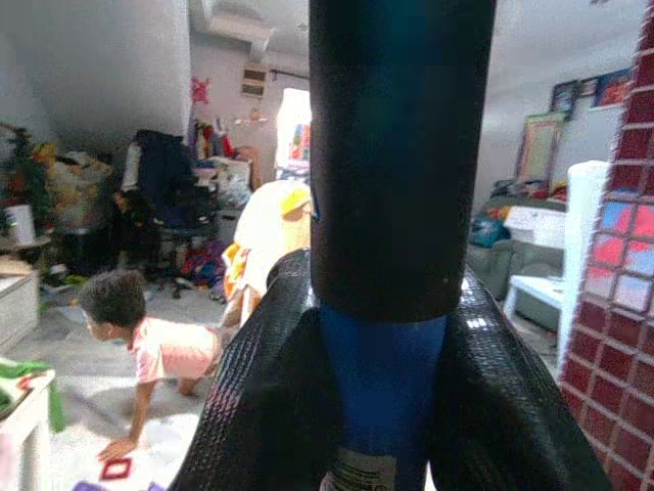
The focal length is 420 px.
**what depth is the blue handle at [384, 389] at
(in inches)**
~2.4 inches

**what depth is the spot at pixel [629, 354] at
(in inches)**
~21.1 inches

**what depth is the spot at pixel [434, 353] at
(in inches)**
~2.4 inches

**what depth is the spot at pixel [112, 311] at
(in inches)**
~46.1 inches

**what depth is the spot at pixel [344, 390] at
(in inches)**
~2.5 inches

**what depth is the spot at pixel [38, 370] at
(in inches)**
~36.9 inches

